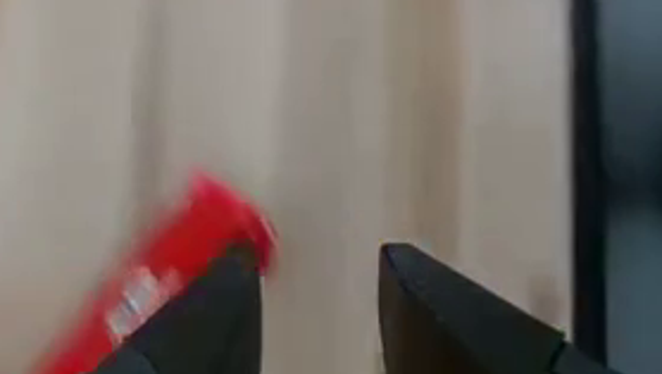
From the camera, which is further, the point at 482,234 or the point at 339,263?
the point at 482,234

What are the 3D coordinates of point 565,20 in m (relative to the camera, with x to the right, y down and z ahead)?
(0.098, -0.071, 0.333)

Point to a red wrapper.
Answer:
(141,298)

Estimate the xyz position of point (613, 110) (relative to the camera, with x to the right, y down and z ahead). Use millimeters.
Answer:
(121, -33, 345)

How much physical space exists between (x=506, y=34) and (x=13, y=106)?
195mm

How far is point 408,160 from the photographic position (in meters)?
0.277

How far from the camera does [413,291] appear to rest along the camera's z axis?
91 millimetres

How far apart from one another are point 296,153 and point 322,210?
0.021 meters

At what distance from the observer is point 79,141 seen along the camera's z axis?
207mm

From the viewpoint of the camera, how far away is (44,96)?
0.202m

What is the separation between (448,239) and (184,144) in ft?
0.356

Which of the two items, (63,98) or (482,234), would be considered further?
(482,234)

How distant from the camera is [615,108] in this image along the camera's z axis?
0.346 m

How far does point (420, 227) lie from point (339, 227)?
0.035 meters

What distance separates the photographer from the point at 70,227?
0.671 ft

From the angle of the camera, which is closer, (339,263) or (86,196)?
(86,196)

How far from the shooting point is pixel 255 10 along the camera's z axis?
0.800 ft

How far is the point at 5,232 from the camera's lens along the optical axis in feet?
0.638
